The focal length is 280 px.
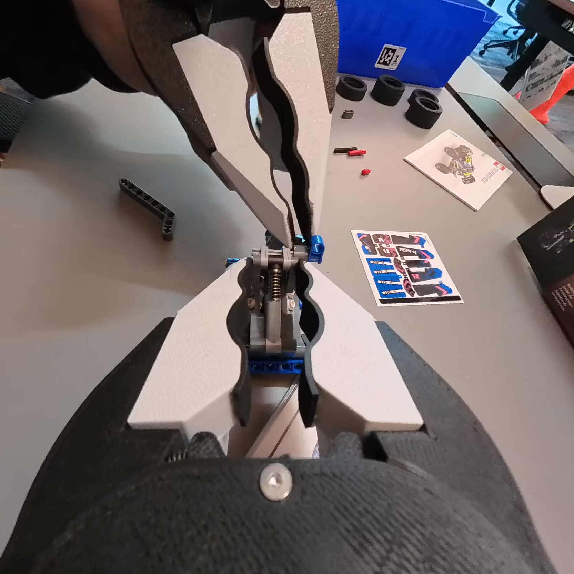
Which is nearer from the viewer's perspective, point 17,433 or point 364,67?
point 17,433

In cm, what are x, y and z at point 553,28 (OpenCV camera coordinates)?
(138.0, -135.2, 151.8)

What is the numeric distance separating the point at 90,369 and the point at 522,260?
388 mm

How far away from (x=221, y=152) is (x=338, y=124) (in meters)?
0.287

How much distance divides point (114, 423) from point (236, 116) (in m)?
0.124

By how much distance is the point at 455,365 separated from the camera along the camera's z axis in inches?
8.28

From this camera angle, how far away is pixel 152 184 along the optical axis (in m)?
0.227

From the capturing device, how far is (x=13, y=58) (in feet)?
0.560

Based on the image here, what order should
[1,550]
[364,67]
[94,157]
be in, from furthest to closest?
1. [364,67]
2. [94,157]
3. [1,550]

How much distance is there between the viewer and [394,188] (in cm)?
31.2

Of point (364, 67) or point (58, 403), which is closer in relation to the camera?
point (58, 403)

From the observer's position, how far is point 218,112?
4.72 inches

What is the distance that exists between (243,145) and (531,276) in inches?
12.30

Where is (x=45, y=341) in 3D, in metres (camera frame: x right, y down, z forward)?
(-0.135, 0.030, 0.149)

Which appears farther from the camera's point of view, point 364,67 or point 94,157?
point 364,67

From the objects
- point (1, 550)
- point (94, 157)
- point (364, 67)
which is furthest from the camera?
point (364, 67)

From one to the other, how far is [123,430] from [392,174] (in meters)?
0.347

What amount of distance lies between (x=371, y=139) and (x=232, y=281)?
0.330 meters

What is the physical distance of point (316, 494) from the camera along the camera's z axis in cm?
4.8

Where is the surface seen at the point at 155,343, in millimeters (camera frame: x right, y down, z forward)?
(-40, 17, 81)

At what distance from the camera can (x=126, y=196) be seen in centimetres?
21.3

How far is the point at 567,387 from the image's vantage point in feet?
0.739

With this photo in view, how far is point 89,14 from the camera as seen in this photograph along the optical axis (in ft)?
0.448
